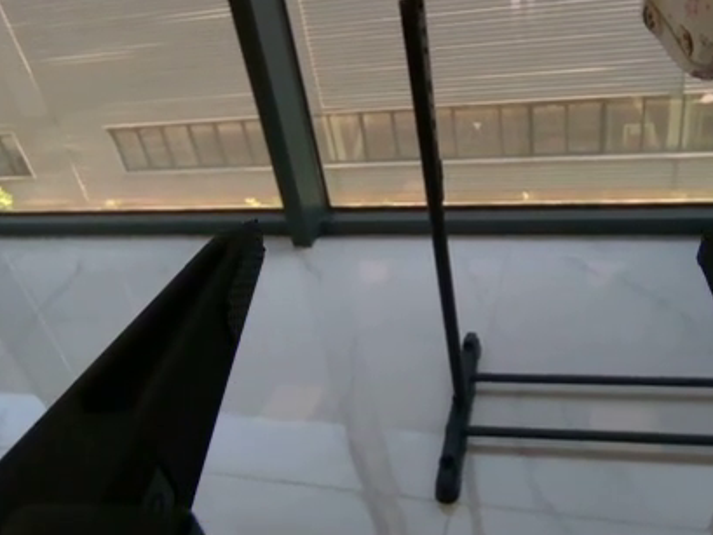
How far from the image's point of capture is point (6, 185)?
219.9 cm

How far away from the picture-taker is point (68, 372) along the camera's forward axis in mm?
1408

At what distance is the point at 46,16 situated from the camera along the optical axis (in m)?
1.749

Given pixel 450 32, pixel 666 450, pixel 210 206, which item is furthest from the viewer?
pixel 210 206

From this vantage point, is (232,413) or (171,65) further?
(171,65)

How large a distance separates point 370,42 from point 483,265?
669 millimetres

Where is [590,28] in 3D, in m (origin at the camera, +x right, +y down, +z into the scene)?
(0.574, -0.590, 1.330)

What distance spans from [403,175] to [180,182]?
30.13 inches

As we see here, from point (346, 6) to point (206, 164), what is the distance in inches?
28.32

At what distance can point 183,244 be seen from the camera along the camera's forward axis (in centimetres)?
188.9

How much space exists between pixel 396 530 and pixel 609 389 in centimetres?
49.2

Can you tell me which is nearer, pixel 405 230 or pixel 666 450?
pixel 666 450

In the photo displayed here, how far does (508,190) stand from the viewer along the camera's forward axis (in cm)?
166.7

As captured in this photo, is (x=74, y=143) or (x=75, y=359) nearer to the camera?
(x=75, y=359)

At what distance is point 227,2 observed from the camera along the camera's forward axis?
61.80 inches

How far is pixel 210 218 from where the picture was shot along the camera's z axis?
1.927 meters

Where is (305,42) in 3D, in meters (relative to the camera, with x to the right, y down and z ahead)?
(-0.135, -0.612, 1.566)

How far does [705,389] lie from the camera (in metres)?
1.015

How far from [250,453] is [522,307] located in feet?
2.235

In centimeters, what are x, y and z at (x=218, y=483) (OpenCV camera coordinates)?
(-23.5, 37.6, 103.6)

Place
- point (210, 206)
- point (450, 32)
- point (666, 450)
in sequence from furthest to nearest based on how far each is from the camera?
point (210, 206) → point (450, 32) → point (666, 450)

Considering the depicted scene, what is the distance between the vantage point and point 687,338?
113.5 cm

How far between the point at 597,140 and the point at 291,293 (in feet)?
3.045
